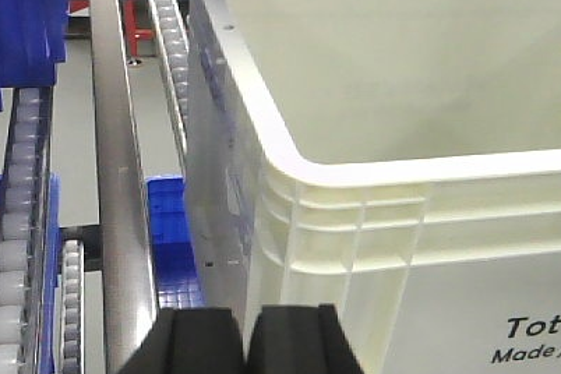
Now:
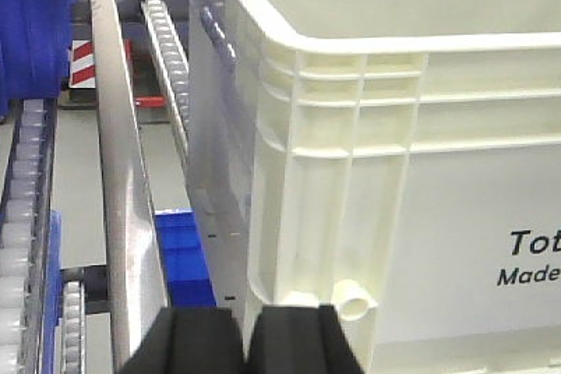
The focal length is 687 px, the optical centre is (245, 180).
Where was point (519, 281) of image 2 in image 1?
[513, 359]
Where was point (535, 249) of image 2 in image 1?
[531, 332]
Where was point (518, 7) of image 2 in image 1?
[531, 27]
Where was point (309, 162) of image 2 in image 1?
[306, 276]
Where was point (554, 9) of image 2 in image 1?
out of view
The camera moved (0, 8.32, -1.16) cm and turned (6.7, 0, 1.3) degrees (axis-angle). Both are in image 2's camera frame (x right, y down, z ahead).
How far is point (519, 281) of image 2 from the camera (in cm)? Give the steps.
Match in image 1: (513, 359)
Lens distortion: small
Corrected for the turn = (513, 359) rotated by (-6.7, 0, -1.3) degrees = (528, 441)
Shift in y = 441 - 281 = 160 px
Pixels from centre = 441 - 180 = 261 px
Depth = (focal length · move down - pixels from centre · move ahead) / shift = (687 · 8.32 - 261 · (-1.16)) / 160 = (5715.84 - (-302.76)) / 160 = 6018.6 / 160 = 37.6 cm
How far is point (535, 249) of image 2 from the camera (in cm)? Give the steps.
Match in image 1: (531, 332)
Lens distortion: small
Corrected for the turn = (531, 332) rotated by (-6.7, 0, -1.3) degrees = (545, 412)
Shift in y = 412 - 249 = 163 px
Pixels from centre = 412 - 180 = 232 px
Depth = (focal length · move down - pixels from centre · move ahead) / shift = (687 · 8.32 - 232 · (-1.16)) / 163 = (5715.84 - (-269.12)) / 163 = 5984.96 / 163 = 36.7 cm
